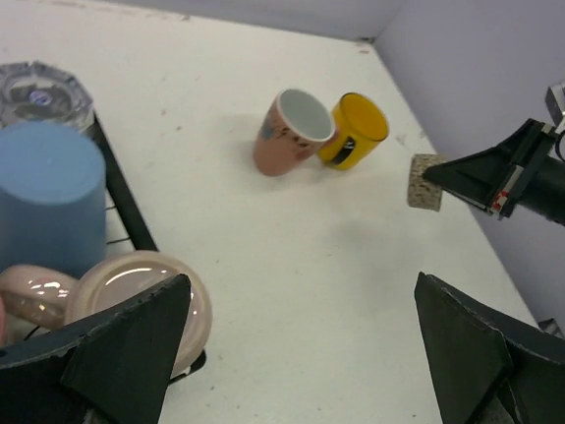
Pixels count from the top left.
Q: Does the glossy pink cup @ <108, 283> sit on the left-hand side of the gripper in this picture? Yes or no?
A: yes
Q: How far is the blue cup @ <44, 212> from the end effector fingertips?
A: Roughly 0.175 m.
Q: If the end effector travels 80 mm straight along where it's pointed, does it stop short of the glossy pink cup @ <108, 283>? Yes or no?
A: no
